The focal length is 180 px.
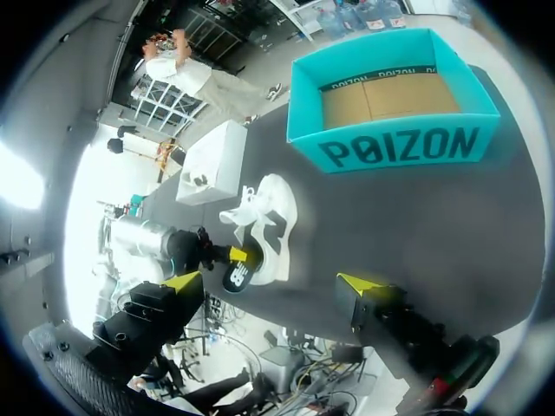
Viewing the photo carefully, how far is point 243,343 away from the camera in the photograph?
4.730 ft

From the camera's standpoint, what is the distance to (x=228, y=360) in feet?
4.985

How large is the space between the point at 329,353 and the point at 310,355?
151 millimetres

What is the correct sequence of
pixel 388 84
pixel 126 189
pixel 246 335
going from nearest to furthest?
pixel 388 84, pixel 246 335, pixel 126 189

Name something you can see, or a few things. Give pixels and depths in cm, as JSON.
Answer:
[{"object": "insole", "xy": [236, 274], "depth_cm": 38.8}, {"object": "shoe", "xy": [269, 212], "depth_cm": 43.2}, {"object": "teal box", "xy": [395, 143], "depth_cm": 24.5}]

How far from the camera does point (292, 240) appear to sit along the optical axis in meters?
0.457

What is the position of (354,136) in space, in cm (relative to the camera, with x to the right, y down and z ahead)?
(13.6, -11.9, 26.2)

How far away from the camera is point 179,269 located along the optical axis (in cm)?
35.2

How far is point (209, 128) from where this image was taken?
118.54 inches

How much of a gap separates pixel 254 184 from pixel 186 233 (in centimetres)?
28.2

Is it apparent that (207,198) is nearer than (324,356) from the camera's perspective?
Yes

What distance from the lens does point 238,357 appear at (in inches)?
56.84

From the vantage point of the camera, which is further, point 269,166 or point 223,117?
point 223,117

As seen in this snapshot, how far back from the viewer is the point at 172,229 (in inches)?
16.32

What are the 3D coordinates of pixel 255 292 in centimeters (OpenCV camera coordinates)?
(-4.8, 24.7, 50.2)

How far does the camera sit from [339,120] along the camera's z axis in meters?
0.422

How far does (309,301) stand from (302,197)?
10.25 inches

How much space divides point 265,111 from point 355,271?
2.123 meters
